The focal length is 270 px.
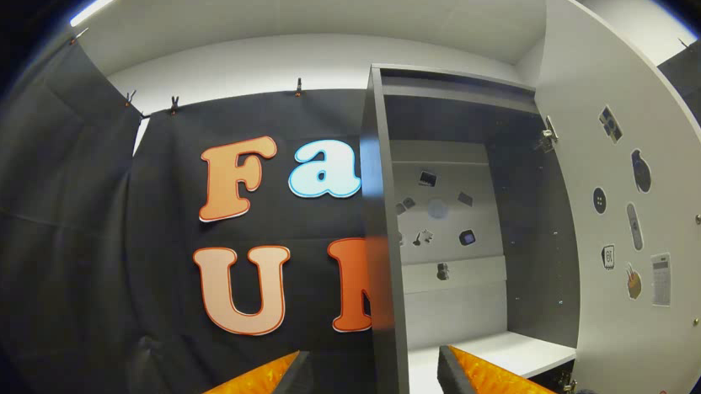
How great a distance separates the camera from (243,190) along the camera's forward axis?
830mm

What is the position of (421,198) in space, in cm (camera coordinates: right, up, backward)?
(18.3, -0.1, -67.7)

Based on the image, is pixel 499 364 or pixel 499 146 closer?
pixel 499 364

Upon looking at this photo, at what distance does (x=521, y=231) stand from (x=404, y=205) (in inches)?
12.21

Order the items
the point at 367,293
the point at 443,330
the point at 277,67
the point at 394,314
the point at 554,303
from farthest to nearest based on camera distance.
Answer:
1. the point at 277,67
2. the point at 367,293
3. the point at 443,330
4. the point at 554,303
5. the point at 394,314

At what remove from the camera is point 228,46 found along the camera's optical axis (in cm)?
169.5

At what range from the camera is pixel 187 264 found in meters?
0.739

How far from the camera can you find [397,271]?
1.144ft

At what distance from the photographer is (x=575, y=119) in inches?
14.00

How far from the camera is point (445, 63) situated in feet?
5.720

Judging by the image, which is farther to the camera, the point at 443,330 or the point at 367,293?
the point at 367,293

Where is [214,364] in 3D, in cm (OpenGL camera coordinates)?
(-47.9, -61.2, -64.9)

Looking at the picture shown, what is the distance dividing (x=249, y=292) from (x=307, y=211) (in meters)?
0.331

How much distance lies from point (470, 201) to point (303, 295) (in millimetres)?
556

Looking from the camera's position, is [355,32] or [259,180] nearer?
[259,180]

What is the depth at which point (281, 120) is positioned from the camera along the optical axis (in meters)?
0.955

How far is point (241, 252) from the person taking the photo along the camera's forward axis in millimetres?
755

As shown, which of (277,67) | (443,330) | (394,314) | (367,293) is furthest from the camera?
(277,67)

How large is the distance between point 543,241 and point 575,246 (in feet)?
0.337

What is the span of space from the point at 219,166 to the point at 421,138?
2.187ft

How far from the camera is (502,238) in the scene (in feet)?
2.086

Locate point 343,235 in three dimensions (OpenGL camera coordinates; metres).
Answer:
(-0.022, -0.126, -0.777)

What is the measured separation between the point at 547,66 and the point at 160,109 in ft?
4.992
